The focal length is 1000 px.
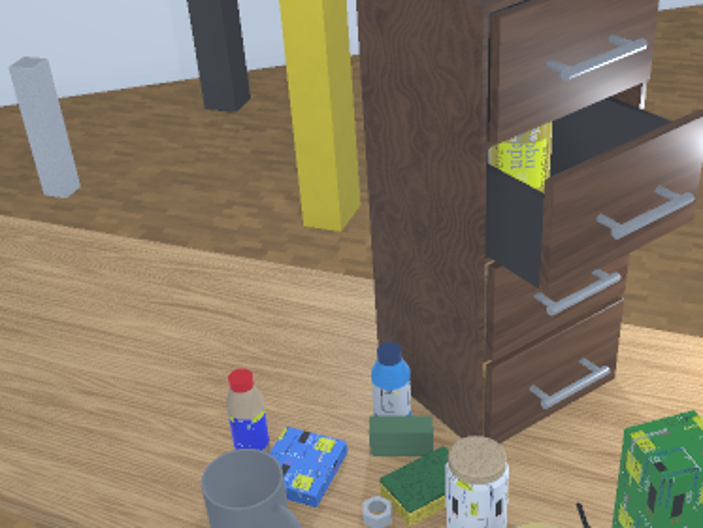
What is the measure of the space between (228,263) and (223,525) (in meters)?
0.61

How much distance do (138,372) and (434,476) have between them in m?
0.47

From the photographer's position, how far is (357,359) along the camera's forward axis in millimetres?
1383

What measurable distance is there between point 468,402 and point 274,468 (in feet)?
0.82

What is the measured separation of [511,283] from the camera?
1094mm

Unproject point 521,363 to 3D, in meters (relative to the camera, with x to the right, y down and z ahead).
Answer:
(0.195, 0.115, 1.171)

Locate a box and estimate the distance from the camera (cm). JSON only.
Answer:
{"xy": [670, 517], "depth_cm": 91.7}

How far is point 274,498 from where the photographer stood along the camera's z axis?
3.474ft

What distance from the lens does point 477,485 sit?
1.05 m

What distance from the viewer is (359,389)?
1331 millimetres

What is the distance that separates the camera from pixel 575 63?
39.26 inches

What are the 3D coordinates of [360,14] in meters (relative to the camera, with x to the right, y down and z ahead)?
(0.009, -0.266, 1.076)

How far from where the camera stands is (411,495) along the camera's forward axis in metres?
1.14

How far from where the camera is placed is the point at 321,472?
1.18 m

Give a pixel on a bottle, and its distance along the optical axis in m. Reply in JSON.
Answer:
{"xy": [391, 381], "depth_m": 1.223}

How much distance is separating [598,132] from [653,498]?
0.43 meters

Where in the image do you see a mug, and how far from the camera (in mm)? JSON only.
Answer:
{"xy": [253, 525], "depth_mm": 1058}
